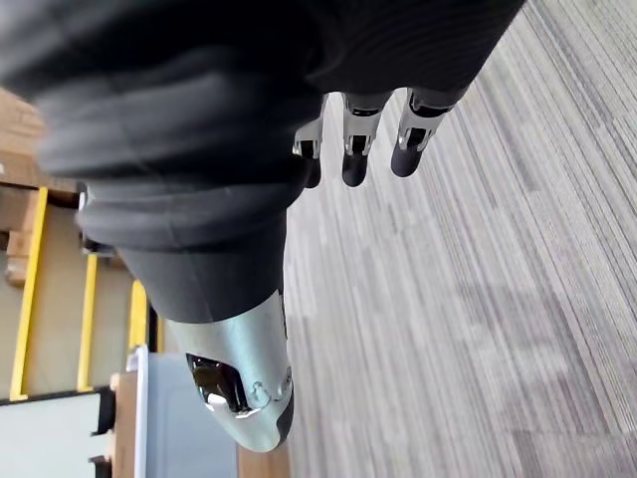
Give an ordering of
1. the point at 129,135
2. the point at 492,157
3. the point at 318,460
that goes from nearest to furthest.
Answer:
the point at 129,135 → the point at 492,157 → the point at 318,460

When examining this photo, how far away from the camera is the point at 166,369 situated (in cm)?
96.6

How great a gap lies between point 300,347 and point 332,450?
1.110ft

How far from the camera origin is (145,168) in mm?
51

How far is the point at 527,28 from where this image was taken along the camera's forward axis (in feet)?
1.876

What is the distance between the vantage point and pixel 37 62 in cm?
4.4

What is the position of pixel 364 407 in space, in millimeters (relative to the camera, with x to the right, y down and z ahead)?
(150, 439, 837)

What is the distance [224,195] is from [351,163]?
14.5 cm

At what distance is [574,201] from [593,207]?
0.091 ft

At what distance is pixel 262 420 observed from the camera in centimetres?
7.1

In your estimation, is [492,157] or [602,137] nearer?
[602,137]

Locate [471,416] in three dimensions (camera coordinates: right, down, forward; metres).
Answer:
(0.324, 0.337, 0.607)

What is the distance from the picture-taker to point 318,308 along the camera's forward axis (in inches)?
41.10

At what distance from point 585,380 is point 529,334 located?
0.099 meters

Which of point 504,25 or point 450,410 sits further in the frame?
point 450,410

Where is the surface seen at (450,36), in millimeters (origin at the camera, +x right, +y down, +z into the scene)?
(29, -44, 62)

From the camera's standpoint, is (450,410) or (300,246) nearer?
(450,410)

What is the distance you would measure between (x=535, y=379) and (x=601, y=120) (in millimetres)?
445

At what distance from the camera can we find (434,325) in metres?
0.686

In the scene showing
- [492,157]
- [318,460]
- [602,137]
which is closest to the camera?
[602,137]

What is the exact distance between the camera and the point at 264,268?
64mm

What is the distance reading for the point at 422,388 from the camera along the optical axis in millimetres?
700

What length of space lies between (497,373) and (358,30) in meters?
0.684
